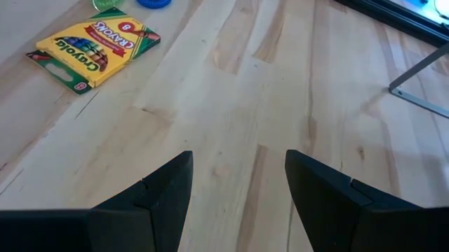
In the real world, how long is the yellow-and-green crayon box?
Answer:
10.9 cm
